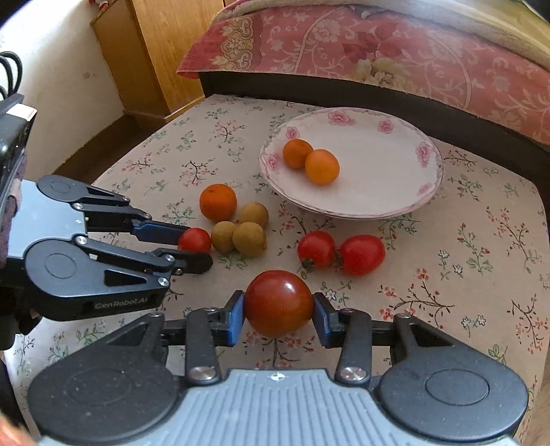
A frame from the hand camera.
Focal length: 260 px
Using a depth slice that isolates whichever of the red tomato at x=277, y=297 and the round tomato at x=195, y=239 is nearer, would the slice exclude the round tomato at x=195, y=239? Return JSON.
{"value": "yes"}
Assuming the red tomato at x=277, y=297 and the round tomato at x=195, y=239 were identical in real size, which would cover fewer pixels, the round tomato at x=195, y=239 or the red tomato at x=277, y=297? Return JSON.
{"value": "the round tomato"}
